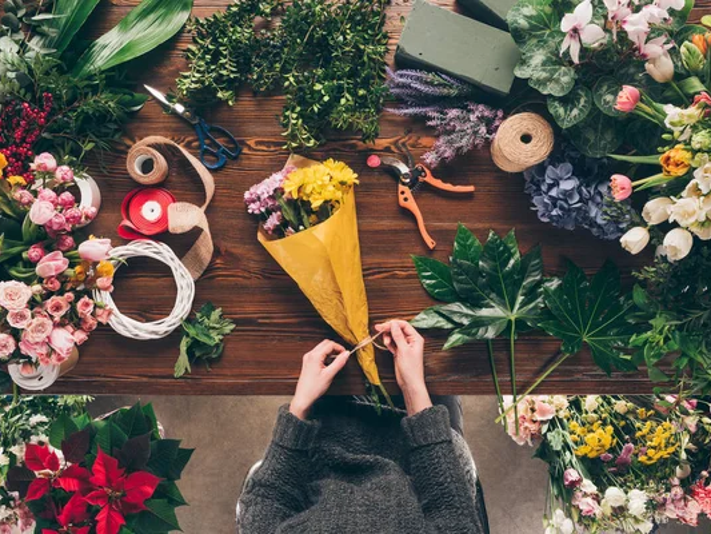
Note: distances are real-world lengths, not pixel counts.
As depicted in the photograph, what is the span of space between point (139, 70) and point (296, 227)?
632 millimetres

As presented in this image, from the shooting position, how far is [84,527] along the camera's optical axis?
125 centimetres

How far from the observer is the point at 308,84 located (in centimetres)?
135

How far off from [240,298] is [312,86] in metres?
0.58

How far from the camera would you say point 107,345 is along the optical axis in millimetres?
1441

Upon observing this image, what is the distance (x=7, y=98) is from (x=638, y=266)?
1673mm

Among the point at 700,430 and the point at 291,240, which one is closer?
the point at 291,240

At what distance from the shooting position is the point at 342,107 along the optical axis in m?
1.34

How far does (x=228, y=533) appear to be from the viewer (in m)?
2.24

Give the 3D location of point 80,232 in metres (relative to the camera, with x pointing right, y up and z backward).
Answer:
(-0.73, 0.09, -1.43)

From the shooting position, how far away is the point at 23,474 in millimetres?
1297

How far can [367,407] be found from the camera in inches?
58.6

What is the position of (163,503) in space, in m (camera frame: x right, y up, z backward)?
(-0.48, -0.59, -1.35)

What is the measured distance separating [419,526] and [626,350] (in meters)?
0.67

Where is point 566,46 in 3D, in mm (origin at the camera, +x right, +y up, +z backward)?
(435, 455, -1092)

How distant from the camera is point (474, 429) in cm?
220

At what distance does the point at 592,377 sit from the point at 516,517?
43.6 inches

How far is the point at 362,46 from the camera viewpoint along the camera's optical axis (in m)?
1.35

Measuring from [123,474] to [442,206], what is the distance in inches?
40.5
